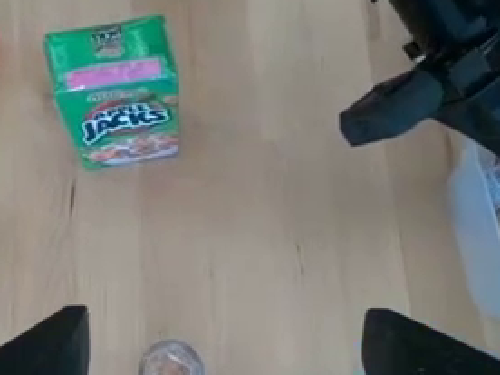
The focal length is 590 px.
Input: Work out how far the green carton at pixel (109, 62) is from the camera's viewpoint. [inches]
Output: About 13.0 inches.
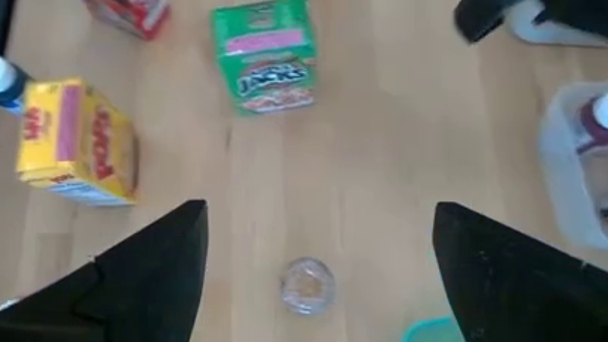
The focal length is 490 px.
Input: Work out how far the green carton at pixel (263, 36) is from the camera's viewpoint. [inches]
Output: About 13.4 inches.
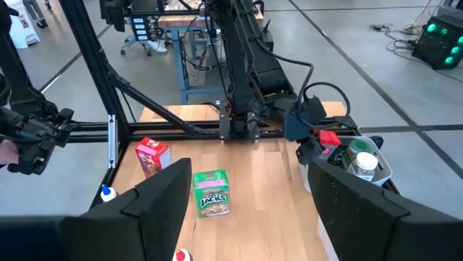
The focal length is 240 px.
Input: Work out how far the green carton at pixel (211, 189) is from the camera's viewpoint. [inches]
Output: About 18.9 inches.
